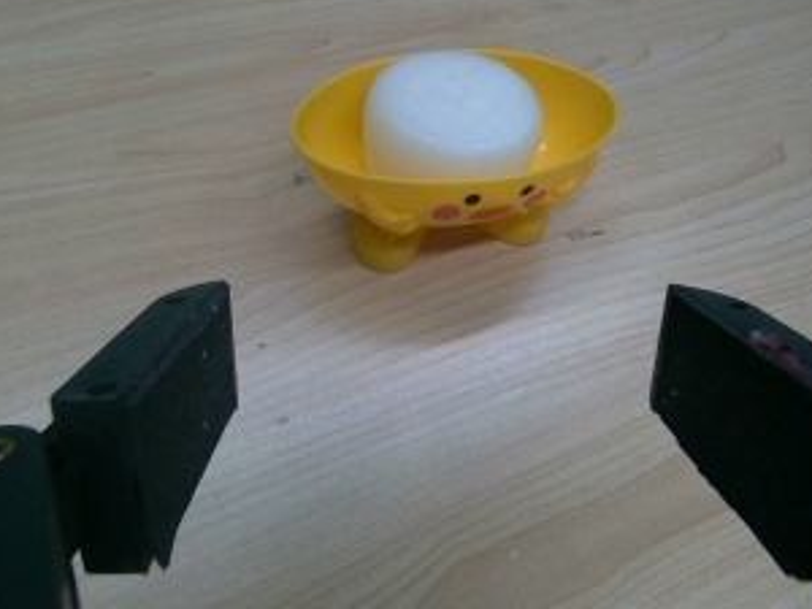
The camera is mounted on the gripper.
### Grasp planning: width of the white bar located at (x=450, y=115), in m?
0.062

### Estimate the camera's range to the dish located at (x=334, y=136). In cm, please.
22.7

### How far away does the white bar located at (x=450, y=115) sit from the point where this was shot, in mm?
204

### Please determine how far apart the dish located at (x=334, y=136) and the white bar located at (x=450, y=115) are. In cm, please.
4.9

